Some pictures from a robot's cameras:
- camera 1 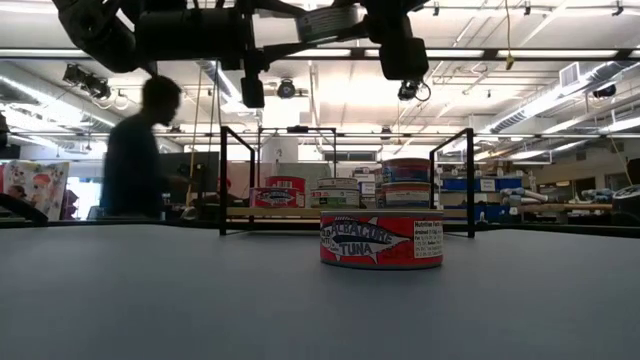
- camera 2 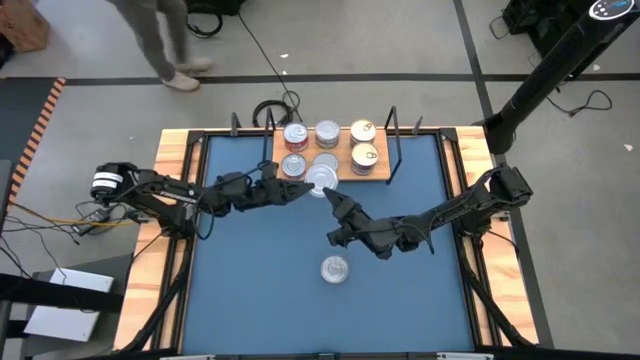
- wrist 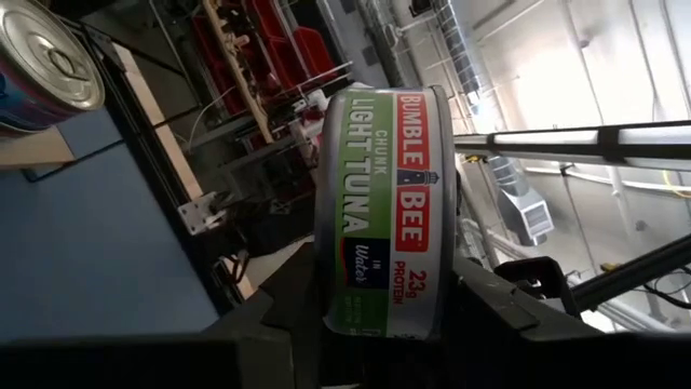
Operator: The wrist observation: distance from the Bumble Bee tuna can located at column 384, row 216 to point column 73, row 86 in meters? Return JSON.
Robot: {"estimate_m": 0.269}
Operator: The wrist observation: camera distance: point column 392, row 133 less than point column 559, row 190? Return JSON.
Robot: {"estimate": true}
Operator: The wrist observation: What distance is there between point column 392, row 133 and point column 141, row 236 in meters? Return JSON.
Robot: {"estimate_m": 0.445}
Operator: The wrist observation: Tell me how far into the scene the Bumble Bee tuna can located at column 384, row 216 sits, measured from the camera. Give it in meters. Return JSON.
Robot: {"estimate_m": 0.084}
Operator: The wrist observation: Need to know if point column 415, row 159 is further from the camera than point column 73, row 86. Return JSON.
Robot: {"estimate": false}
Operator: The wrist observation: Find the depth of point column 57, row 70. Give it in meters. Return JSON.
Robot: {"estimate_m": 0.232}
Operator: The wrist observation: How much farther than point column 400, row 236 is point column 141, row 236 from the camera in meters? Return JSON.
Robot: {"estimate_m": 0.353}
